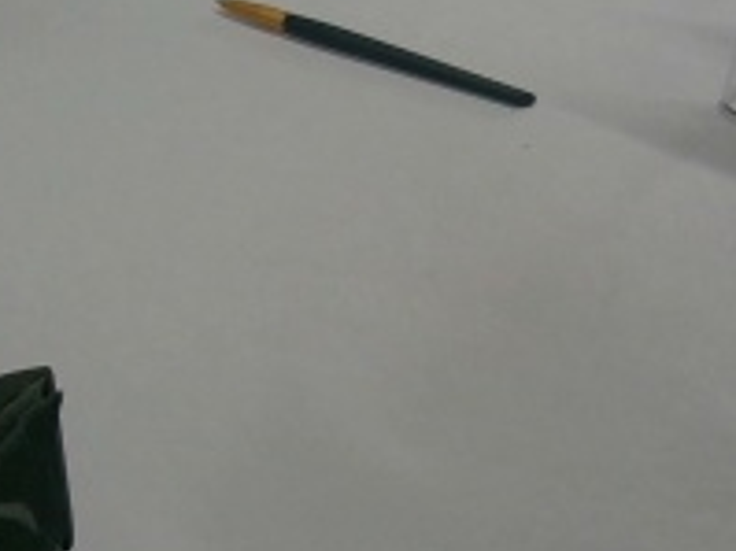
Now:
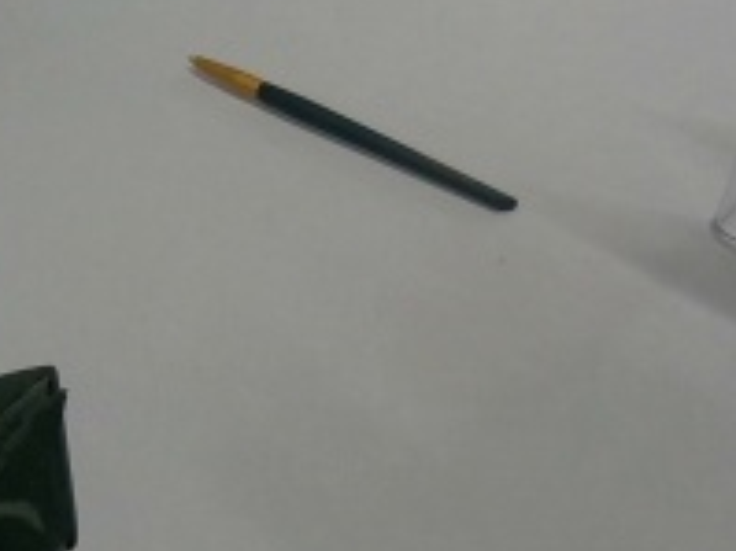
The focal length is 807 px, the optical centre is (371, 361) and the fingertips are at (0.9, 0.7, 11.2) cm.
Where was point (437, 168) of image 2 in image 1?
[457, 75]
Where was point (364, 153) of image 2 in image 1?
[387, 69]
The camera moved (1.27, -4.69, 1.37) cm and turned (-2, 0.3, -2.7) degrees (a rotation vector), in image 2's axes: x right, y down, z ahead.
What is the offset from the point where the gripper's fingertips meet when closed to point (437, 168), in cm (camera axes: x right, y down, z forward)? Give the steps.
In image 1: (457, 75)
Lens distortion: small
Without the rotation = (457, 75) rotated by (2, -0.3, 2.7) degrees = (468, 47)
Disparity in y = 47 - 168 = -121 px
Pixels from centre = 47 - 361 = -314 px
Depth = (focal length * move down - pixels from centre * move ahead) / disparity = (807 * (-4.69) - (-314) * 1.37) / (-121) = (-3784.83 - (-430.18)) / (-121) = -3354.65 / (-121) = 27.7 cm
Right of the camera = (x - centre x) * depth / focal length = (437 - 371) * 27.7 / 807 = 2.3 cm
Down from the camera = (y - centre y) * depth / focal length = (168 - 361) * 27.7 / 807 = -6.6 cm
From the fingertips = (right, down, depth) - fingertips = (2.3, -6.6, 27.7) - (0.9, 0.7, 11.2) = (1.4, -7.3, 16.5) cm
If I closed now, would that point be between the fingertips? no
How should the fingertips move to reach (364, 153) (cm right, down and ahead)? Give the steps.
In image 1: (387, 69)
Lens distortion: small
Without the rotation = (387, 69) rotated by (2, -0.3, 2.7) degrees = (398, 38)
Disparity in y = 38 - 153 = -115 px
Pixels from centre = 38 - 361 = -323 px
Depth = (focal length * move down - pixels from centre * move ahead) / disparity = (807 * (-4.69) - (-323) * 1.37) / (-115) = (-3784.83 - (-442.51)) / (-115) = -3342.32 / (-115) = 29.1 cm
Right of the camera = (x - centre x) * depth / focal length = (364 - 371) * 29.1 / 807 = -0.3 cm
Down from the camera = (y - centre y) * depth / focal length = (153 - 361) * 29.1 / 807 = -7.5 cm
From the fingertips = (right, down, depth) - fingertips = (-0.3, -7.5, 29.1) - (0.9, 0.7, 11.2) = (-1.2, -8.2, 17.9) cm
If I closed now, would that point be between the fingertips? no
